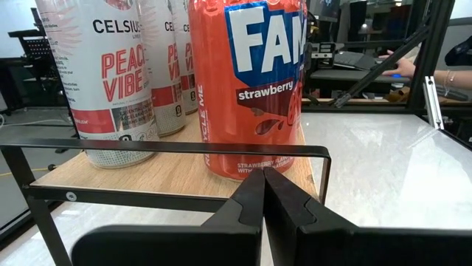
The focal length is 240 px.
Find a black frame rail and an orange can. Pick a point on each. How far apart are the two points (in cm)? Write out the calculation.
Black frame rail: at (37, 193), depth ≈ 16.1 cm
Orange can: at (248, 32), depth ≈ 11.4 cm
Offset in the image plane ≈ 16.7 cm
Depth offset = 16.1 - 11.4 = 4.7 cm
Distance = √(offset in the image plane² + depth offset²) = √(16.7² + 4.7²) = 17.3 cm
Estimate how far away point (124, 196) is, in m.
0.151
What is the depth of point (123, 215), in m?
0.346
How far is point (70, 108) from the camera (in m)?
0.165
